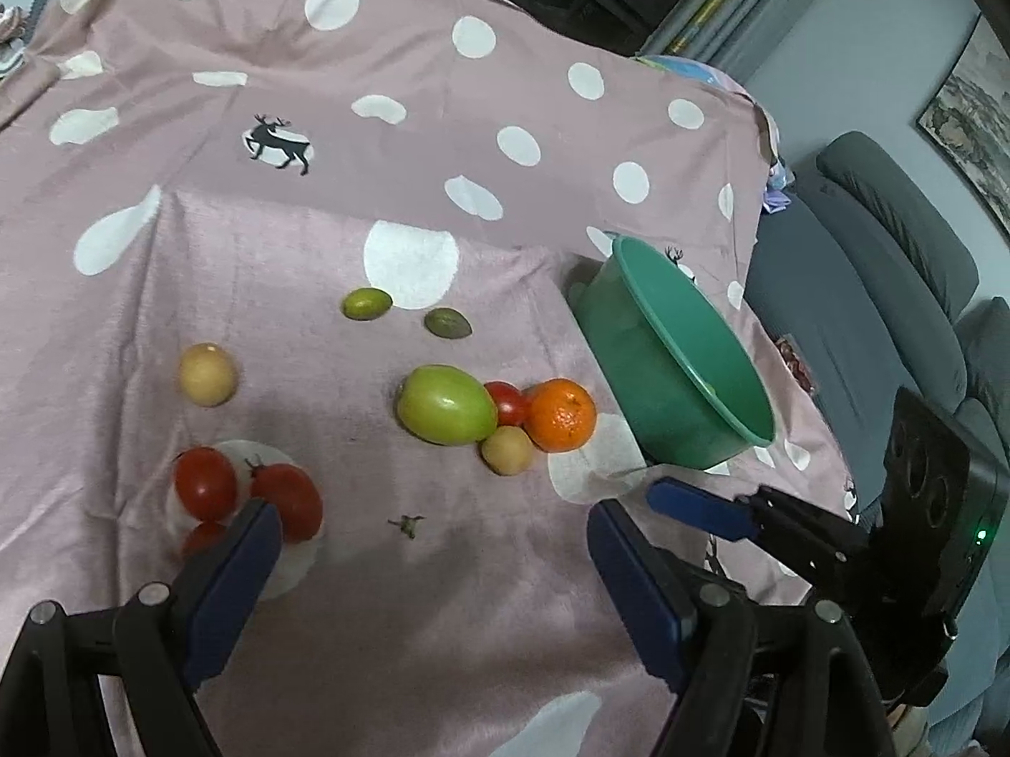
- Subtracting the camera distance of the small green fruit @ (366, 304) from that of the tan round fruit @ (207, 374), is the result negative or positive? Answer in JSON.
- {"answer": "negative"}
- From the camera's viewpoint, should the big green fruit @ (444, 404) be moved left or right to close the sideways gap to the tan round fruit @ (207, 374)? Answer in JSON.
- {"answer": "left"}
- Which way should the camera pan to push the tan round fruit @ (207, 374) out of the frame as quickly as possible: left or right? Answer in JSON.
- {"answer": "right"}
